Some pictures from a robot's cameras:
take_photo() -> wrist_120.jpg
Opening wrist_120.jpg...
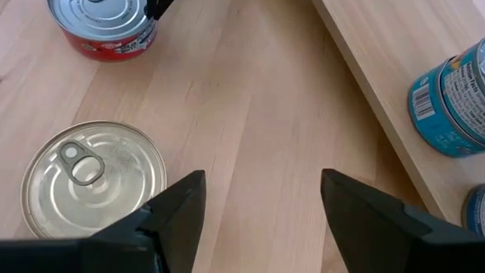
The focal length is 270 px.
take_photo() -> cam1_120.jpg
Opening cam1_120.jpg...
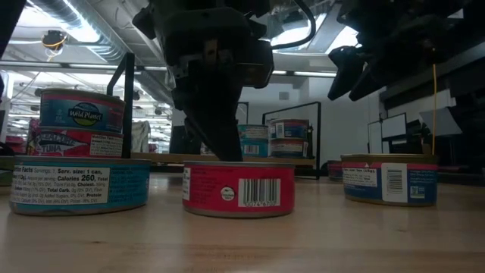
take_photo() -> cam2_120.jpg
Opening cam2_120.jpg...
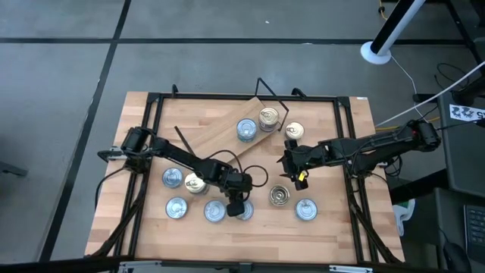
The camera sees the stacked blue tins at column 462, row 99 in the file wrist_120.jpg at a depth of 198 millimeters.
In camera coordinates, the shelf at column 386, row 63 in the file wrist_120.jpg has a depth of 255 millimeters.
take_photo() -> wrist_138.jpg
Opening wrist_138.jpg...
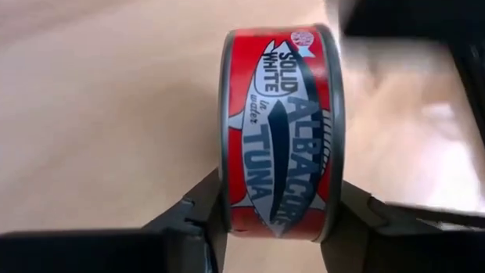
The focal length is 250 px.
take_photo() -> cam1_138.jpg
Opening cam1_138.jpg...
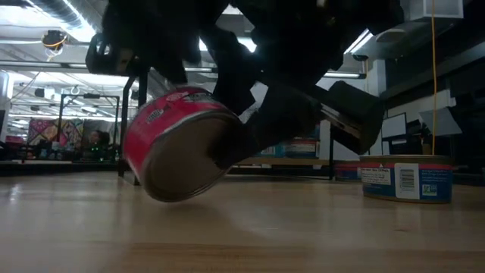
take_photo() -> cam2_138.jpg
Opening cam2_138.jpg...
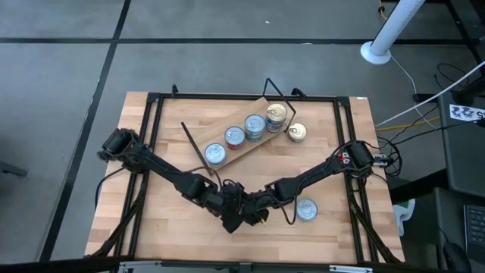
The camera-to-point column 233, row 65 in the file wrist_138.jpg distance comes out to 75 millimeters.
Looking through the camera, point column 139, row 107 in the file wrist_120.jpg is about 232 millimeters away.
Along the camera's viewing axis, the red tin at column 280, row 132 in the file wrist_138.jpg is 71 millimeters out.
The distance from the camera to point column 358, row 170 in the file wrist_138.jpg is 219 millimeters.
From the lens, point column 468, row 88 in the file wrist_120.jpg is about 194 millimeters away.
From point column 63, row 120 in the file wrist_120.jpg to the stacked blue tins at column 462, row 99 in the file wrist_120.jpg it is 309 millimeters.
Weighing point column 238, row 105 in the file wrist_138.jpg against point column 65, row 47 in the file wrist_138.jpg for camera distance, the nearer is point column 238, row 105 in the file wrist_138.jpg.
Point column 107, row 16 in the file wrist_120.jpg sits 220 millimeters from the camera.
